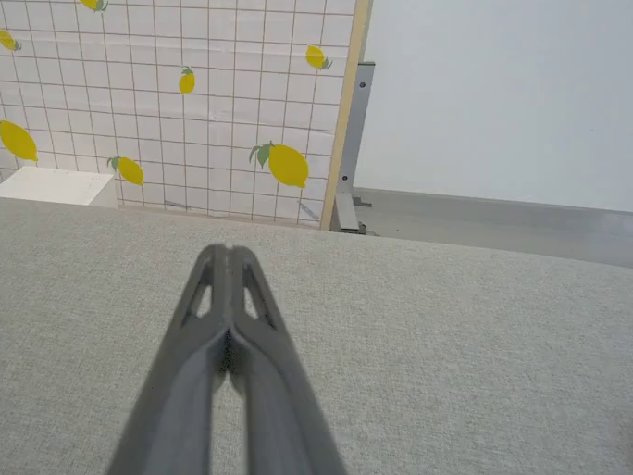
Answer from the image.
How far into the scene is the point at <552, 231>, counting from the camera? 48.0 inches
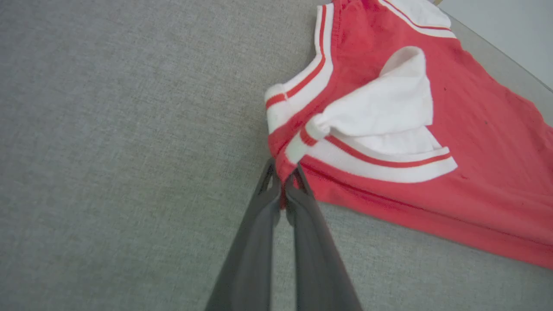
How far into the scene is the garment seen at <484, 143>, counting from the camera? 8.5 inches
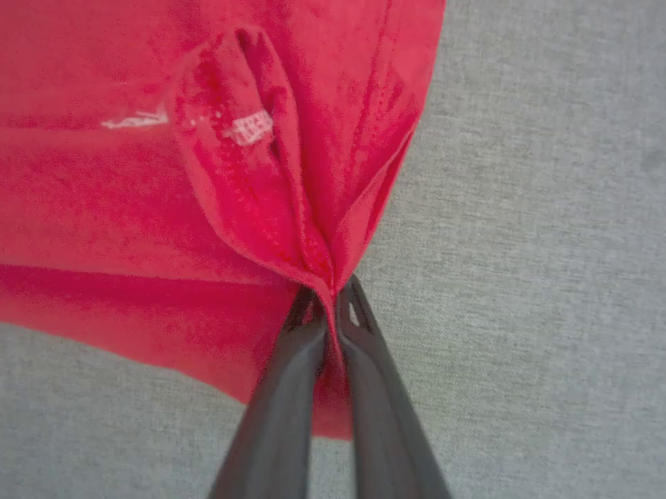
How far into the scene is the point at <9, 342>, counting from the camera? 5.0 inches
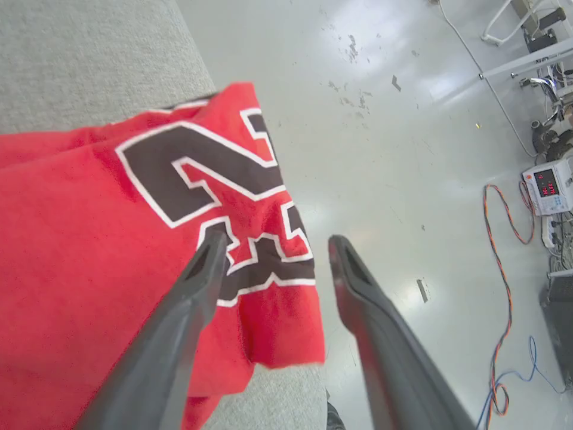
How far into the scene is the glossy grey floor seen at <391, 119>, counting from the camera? 23.9 inches
